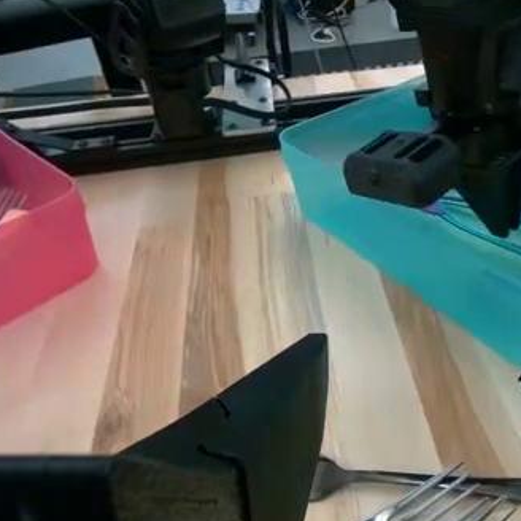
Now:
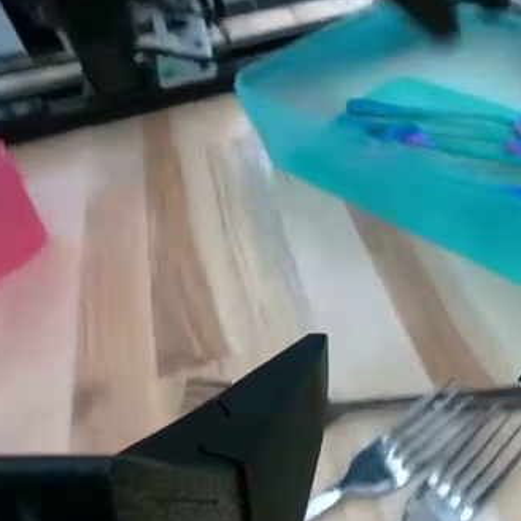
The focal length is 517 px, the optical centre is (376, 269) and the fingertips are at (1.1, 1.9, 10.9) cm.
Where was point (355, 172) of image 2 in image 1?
[384, 239]
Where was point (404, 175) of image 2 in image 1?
[426, 247]
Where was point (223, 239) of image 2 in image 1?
[258, 289]
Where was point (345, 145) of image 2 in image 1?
[381, 215]
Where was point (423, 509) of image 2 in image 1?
out of view
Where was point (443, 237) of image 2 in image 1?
[463, 316]
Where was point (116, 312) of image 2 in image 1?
[150, 345]
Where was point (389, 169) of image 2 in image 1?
[414, 239]
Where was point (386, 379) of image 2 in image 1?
[396, 454]
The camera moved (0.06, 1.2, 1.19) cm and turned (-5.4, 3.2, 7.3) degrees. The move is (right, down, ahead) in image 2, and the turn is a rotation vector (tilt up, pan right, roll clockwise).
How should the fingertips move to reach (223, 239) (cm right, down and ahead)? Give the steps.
In image 1: (258, 289)
Lens distortion: small
Corrected for the turn = (258, 289) rotated by (5.4, -3.2, -7.3) degrees = (228, 257)
Shift in y = 257 - 239 = 18 px
Pixels from centre = 257 - 269 = -12 px
Depth = (focal length * move down - pixels from centre * move ahead) / shift = (517 * 1.2 - (-12) * 1.19) / 18 = (620.4 - (-14.28)) / 18 = 634.68 / 18 = 35.3 cm
Right of the camera = (x - centre x) * depth / focal length = (223 - 376) * 35.3 / 517 = -10.4 cm
Down from the camera = (y - centre y) * depth / focal length = (239 - 269) * 35.3 / 517 = -2.0 cm
Offset = (right, down, depth) - fingertips = (-10.4, -2.0, 35.3) - (1.1, 1.9, 10.9) = (-11.5, -3.9, 24.4) cm
Between the fingers? no
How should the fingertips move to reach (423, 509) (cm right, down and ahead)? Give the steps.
In image 1: out of view, so can't triangulate
Estimated depth ~ 21.7 cm
Right of the camera = (x - centre x) * depth / focal length = (423 - 376) * 21.7 / 517 = 2.0 cm
Down from the camera = (y - centre y) * depth / focal length = (509 - 269) * 21.7 / 517 = 10.1 cm
Offset = (right, down, depth) - fingertips = (2.0, 10.1, 21.7) - (1.1, 1.9, 10.9) = (0.9, 8.2, 10.8) cm
Between the fingers? no
